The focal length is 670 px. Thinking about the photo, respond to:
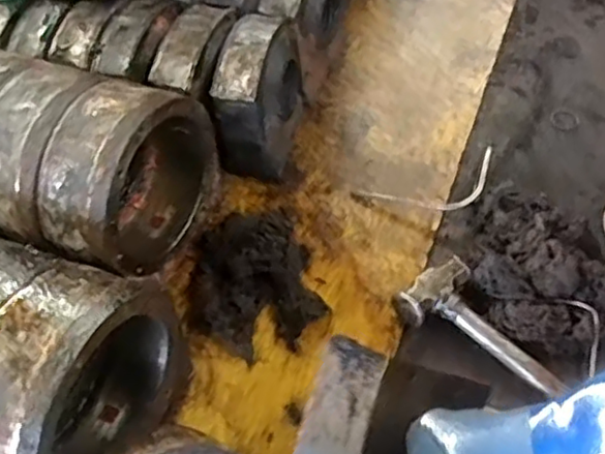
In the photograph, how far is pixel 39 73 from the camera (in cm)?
77.2

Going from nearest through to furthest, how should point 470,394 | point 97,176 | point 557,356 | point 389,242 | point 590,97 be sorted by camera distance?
point 470,394 → point 97,176 → point 557,356 → point 389,242 → point 590,97

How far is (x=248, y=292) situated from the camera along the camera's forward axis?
2.746ft

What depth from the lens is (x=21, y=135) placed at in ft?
2.384

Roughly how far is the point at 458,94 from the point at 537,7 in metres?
0.278

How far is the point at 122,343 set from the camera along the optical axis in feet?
2.488

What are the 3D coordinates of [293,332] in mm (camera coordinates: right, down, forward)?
(-11, 128, 821)

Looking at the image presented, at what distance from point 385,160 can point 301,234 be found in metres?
0.178

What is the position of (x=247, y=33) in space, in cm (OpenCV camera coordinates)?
(-7.1, -24.9, 86.7)

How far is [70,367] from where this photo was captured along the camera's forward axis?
0.570 m

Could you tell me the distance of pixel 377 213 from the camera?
3.010 ft

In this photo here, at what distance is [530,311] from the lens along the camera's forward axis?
0.777 meters

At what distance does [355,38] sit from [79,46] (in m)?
0.458

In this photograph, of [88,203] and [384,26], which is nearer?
[88,203]

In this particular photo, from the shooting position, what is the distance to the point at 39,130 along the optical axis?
2.370 ft

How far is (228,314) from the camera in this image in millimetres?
828

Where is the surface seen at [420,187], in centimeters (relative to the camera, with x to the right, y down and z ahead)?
(16.4, -5.5, 94.2)

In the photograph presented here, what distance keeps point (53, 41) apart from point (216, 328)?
1.456 feet

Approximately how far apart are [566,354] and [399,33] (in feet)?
2.023

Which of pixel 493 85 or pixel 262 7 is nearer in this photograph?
pixel 262 7

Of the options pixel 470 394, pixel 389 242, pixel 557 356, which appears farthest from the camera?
pixel 389 242

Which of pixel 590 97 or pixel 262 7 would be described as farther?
pixel 590 97

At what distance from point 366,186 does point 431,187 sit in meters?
0.090
